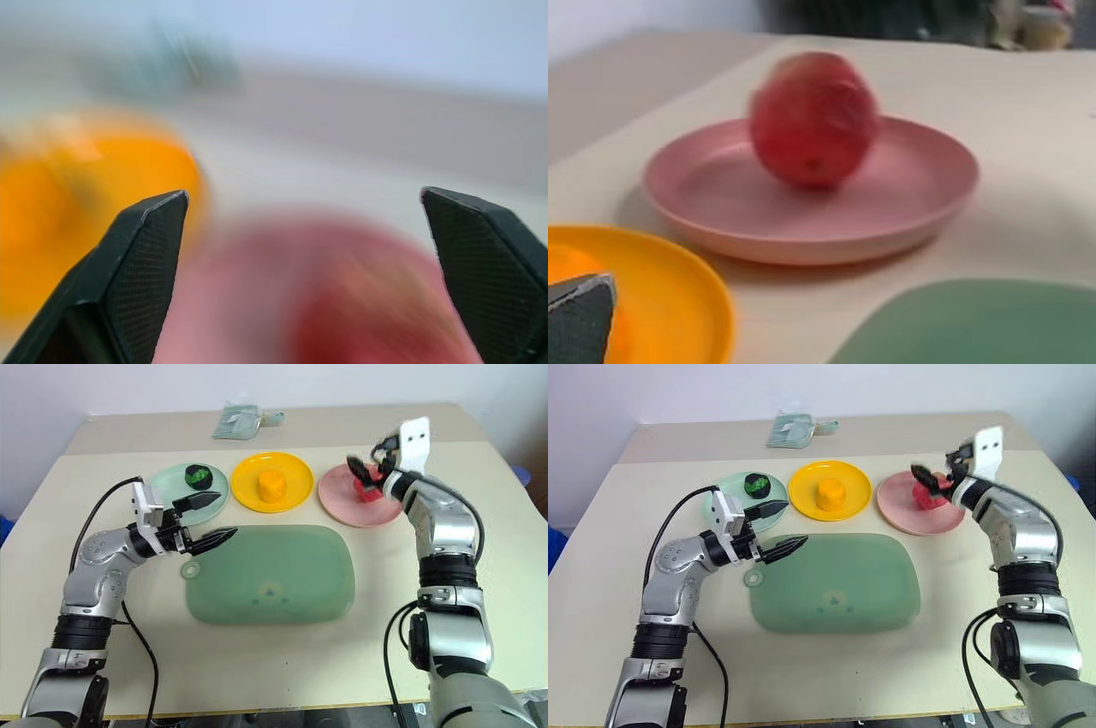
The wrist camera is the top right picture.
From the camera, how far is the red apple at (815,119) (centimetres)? 37.6
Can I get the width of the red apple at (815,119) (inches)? 2.7
